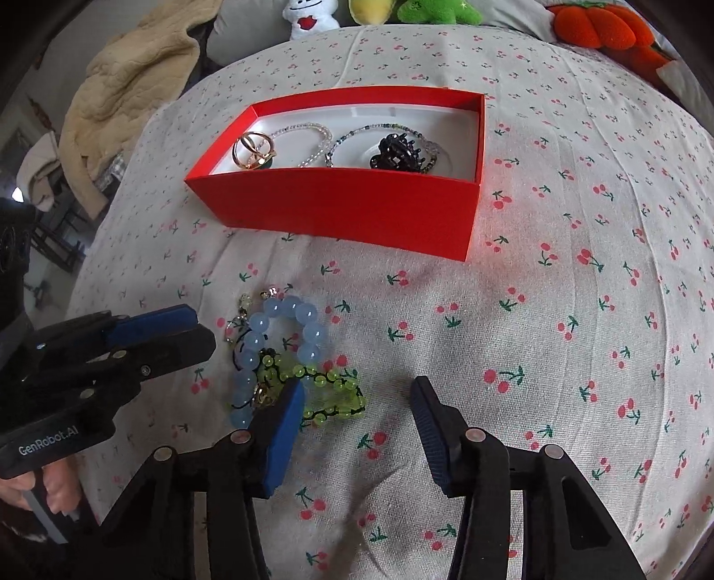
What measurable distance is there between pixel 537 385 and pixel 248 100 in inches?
17.55

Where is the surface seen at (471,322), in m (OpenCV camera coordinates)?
(0.052, 0.004, 0.118)

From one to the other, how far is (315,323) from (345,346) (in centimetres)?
2.0

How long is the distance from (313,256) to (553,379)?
14.4cm

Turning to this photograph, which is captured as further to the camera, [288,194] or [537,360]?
[288,194]

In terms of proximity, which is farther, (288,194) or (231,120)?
(231,120)

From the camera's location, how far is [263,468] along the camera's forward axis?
6.5cm

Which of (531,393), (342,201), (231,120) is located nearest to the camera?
(531,393)

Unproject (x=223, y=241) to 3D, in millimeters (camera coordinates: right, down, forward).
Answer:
(-99, -54, 179)

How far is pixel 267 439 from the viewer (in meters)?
0.075

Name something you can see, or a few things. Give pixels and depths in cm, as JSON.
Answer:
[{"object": "bed", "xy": [580, 267], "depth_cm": 11.2}]

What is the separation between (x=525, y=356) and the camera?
10.6 cm

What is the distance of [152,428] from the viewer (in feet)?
0.436

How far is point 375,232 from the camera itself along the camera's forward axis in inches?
5.46

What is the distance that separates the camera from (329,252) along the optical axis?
156 millimetres

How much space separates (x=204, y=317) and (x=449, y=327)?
14.7cm

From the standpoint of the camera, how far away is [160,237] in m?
0.202

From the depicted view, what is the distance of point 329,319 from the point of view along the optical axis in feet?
0.457
